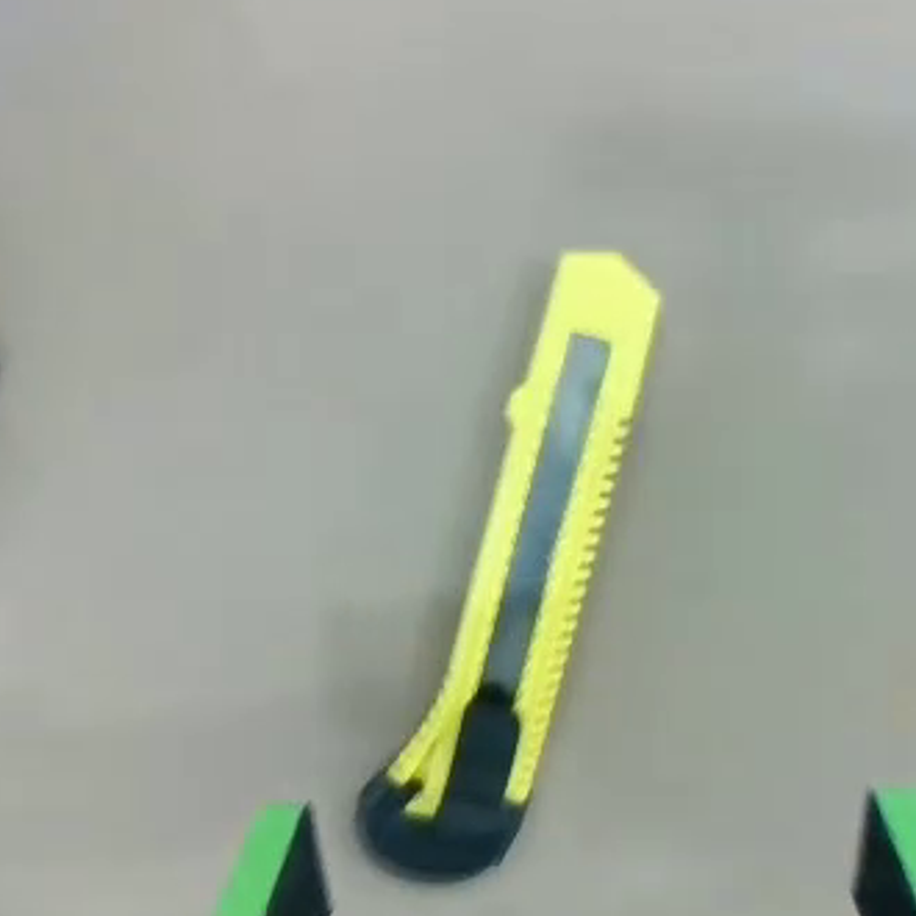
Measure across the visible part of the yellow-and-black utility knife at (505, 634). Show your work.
Physical span ≈ 14.6 cm
Edge pixels: (416, 878), (639, 274)
Apparent span = √((639 − 416)² + (878 − 274)²) = 644 px
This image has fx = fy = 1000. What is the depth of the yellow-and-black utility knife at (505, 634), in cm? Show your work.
Depth = focal length × physical span / apparent span = 1000 × 14.6 / 644 = 22.7 cm
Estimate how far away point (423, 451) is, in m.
0.214
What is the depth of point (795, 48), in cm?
20.6
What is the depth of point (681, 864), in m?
0.239
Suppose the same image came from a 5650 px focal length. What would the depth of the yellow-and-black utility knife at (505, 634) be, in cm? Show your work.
Depth = focal length × physical span / apparent span = 5650 × 14.6 / 644 = 128.1 cm
